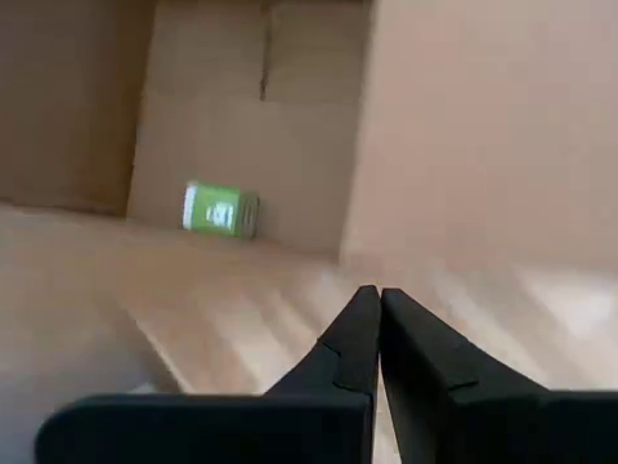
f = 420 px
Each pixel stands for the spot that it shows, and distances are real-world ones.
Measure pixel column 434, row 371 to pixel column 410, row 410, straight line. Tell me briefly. That's roughly 1.6 cm.
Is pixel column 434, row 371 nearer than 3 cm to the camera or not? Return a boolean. False
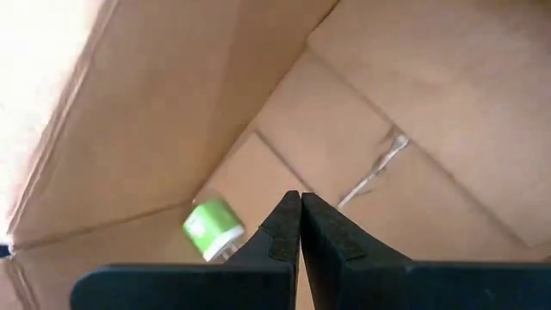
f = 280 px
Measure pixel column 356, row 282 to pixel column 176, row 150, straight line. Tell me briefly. That's roughly 17.5 cm.
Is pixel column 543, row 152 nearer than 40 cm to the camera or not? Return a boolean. True
